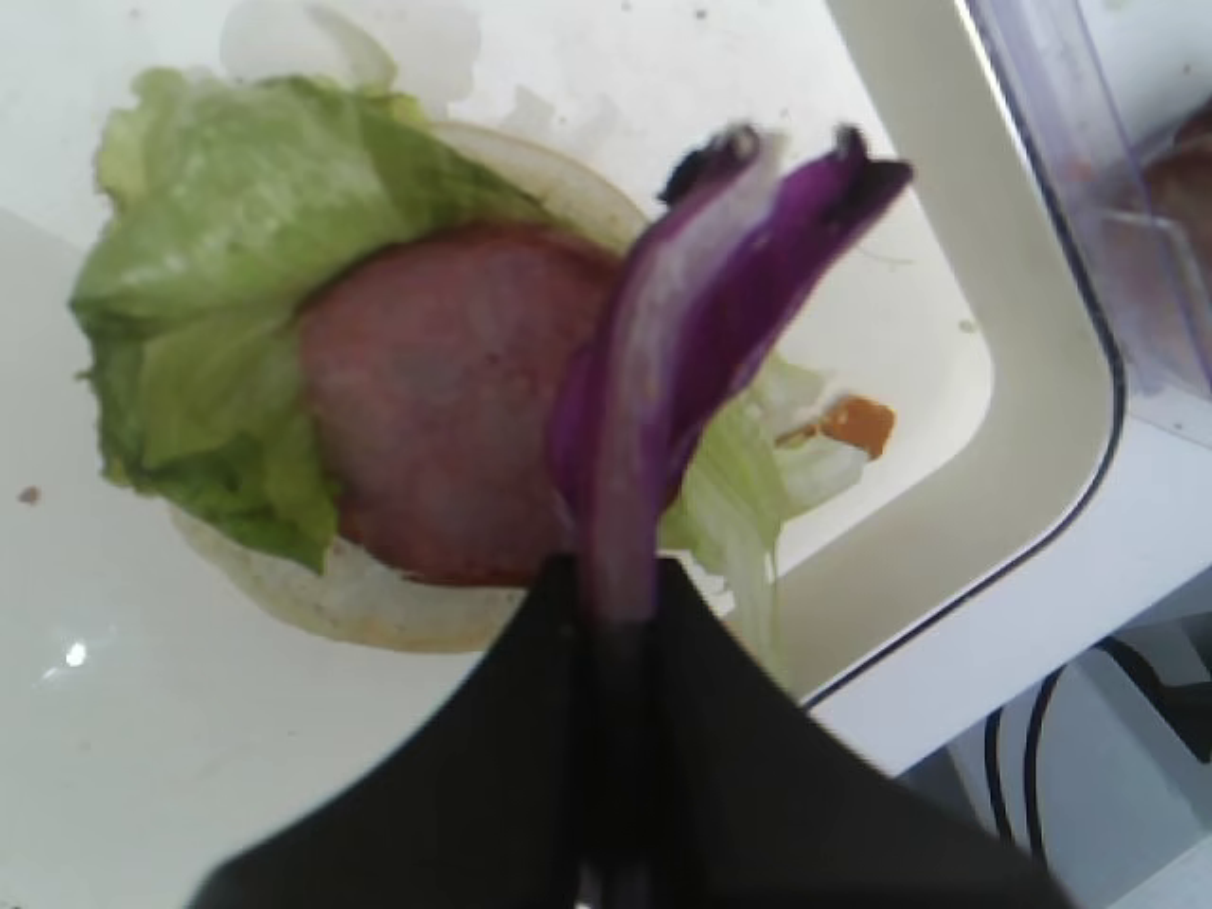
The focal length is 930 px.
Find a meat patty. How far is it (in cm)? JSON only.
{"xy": [436, 351], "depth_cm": 13.7}
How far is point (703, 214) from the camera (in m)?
0.093
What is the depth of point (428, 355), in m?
0.137
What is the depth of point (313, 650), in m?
0.179
